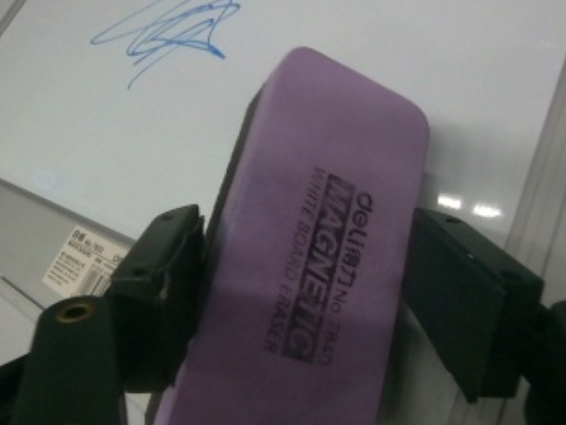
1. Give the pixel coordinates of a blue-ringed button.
This photo doesn't show any blue-ringed button.
2. Where in the image can you see the purple magnetic eraser?
(318, 255)
